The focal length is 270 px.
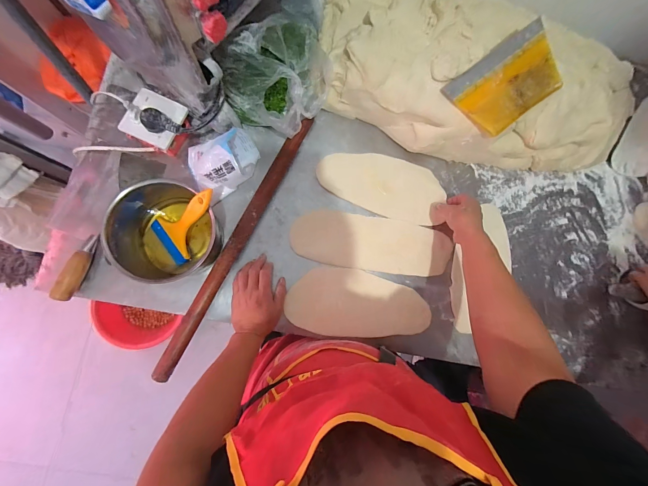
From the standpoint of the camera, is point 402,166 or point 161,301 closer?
point 161,301

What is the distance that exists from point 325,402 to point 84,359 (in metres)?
1.31

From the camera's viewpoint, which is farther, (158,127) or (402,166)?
(402,166)

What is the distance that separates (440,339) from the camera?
55.7 cm

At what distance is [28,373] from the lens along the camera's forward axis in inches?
42.75

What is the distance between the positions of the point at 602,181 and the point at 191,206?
884mm

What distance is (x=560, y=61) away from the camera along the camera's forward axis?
0.53m

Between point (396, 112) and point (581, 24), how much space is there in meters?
0.88

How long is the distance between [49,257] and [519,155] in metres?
0.93

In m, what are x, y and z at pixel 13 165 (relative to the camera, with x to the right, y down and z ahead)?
(-0.590, -0.147, 0.522)

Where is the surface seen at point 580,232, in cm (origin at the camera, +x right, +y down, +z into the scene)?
(58.1, -2.3, 62.1)

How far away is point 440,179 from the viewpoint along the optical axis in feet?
1.94

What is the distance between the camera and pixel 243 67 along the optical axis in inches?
18.67

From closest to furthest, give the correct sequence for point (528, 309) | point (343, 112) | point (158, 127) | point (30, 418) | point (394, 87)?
1. point (528, 309)
2. point (158, 127)
3. point (394, 87)
4. point (343, 112)
5. point (30, 418)

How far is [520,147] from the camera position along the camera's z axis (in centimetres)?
55.5

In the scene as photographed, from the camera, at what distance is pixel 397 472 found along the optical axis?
7.96 inches

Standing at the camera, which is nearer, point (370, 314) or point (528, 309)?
point (528, 309)

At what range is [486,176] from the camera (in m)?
0.61

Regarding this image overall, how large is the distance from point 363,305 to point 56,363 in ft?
4.28

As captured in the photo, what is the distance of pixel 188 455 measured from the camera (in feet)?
0.94

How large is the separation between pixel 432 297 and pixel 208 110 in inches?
21.08

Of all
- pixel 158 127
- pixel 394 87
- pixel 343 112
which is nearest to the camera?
pixel 158 127

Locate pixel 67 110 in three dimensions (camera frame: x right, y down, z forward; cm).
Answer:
(-86.1, -44.5, 92.0)
